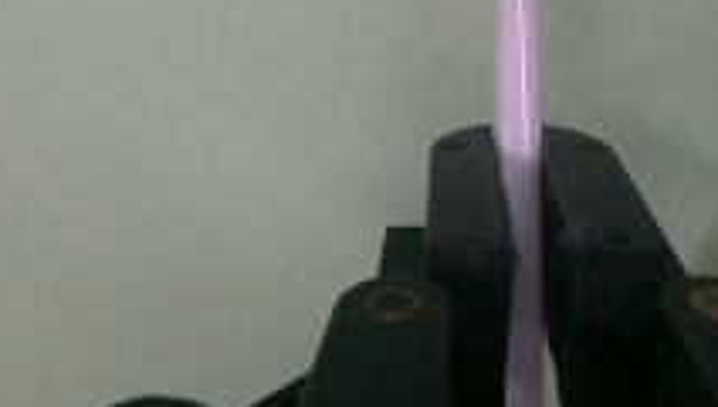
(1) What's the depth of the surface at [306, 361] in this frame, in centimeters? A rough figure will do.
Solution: Around 14 cm
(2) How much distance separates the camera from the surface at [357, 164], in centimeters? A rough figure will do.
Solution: Around 13 cm
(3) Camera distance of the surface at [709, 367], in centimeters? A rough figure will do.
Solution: Around 6 cm
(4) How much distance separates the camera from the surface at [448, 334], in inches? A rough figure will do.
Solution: Around 3 in
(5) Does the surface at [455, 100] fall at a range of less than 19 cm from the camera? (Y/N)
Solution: Y
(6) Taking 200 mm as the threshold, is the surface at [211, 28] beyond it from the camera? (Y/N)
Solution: N
